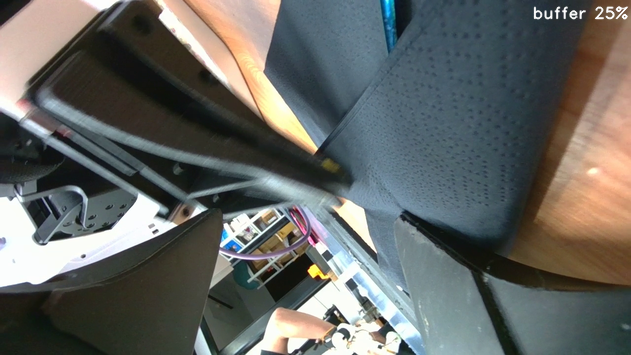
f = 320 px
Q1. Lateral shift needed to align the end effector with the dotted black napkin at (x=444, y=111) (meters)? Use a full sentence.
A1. Centering the tool tip on the dotted black napkin at (x=444, y=111) calls for a sideways translation of 0.034 m right.

